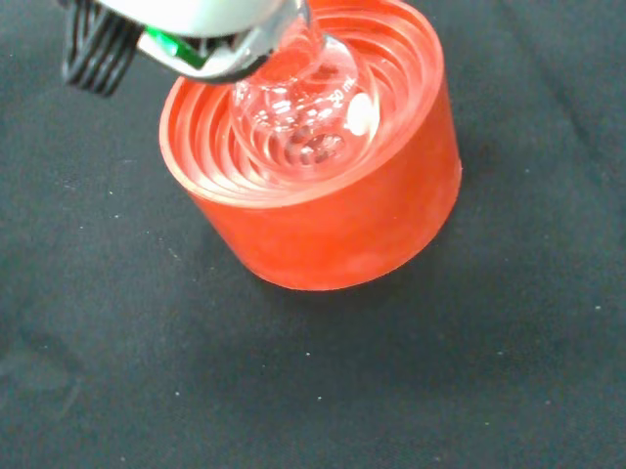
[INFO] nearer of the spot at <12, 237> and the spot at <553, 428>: spot at <553, 428>
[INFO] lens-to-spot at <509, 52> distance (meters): 0.24
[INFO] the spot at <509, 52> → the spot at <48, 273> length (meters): 0.21
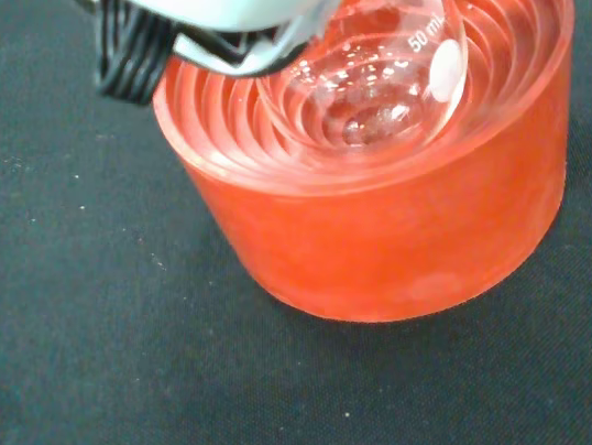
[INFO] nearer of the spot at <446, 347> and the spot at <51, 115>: spot at <446, 347>
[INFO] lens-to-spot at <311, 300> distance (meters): 0.16
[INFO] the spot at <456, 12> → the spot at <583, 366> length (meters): 0.08
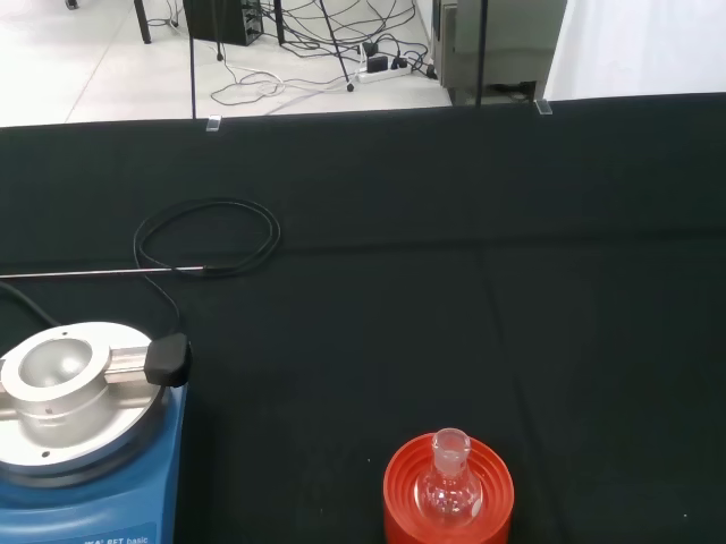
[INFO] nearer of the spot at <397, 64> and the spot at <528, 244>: spot at <528, 244>
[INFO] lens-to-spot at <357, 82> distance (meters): 2.65
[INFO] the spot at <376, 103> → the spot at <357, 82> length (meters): 0.19
